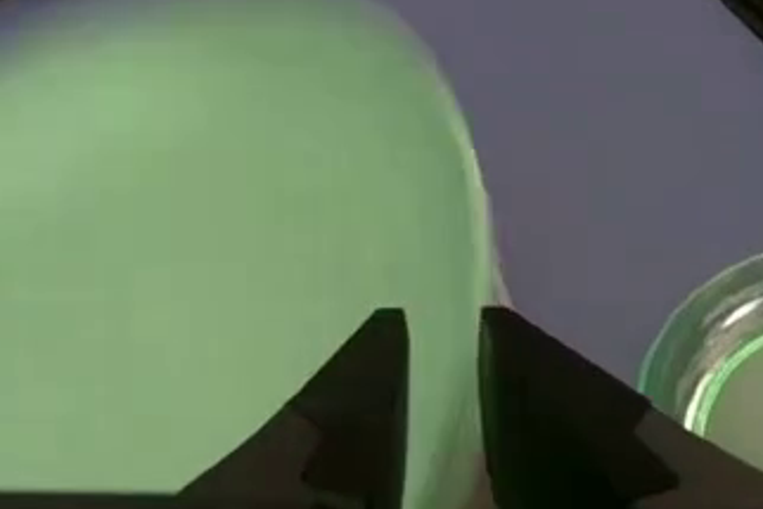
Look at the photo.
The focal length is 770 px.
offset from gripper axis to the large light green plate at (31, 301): 4.3 inches left; 1.9 inches down
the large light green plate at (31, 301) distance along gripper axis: 4.1 inches
